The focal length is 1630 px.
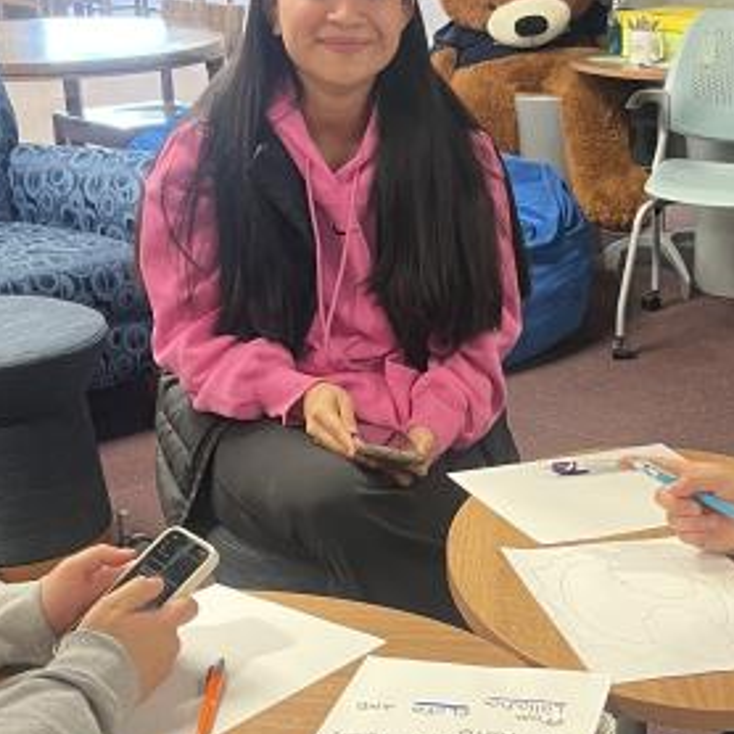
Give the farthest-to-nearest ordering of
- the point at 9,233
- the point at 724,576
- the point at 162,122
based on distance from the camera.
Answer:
the point at 162,122, the point at 9,233, the point at 724,576

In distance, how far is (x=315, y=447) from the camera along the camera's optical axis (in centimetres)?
210

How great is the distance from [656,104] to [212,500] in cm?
299

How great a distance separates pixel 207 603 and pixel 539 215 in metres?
3.17

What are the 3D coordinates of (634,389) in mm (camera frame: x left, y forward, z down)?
(-694, 4216, 58)

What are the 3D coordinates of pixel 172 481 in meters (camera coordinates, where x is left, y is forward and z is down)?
(0.27, 2.28, 0.16)

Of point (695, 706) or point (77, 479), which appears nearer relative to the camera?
point (695, 706)

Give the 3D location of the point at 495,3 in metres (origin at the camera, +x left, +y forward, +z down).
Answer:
(-0.42, 5.45, -1.18)

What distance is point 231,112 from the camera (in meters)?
2.24

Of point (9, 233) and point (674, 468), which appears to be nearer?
point (674, 468)

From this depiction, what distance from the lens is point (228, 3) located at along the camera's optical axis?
578 centimetres

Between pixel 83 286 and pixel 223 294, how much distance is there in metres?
1.65

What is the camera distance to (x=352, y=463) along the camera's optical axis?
206 centimetres

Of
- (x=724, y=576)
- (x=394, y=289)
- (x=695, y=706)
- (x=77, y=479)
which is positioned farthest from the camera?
(x=77, y=479)

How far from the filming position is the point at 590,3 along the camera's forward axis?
5.58 m

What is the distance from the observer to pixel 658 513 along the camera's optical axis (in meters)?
1.72

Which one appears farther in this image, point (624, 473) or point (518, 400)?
point (518, 400)

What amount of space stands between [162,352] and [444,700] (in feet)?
3.42

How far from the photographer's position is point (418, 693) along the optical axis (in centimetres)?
131

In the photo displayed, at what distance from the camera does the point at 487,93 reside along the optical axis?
5.35m

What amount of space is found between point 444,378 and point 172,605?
0.93 meters

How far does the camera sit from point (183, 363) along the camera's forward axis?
2.19 metres

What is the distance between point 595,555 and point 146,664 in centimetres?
52
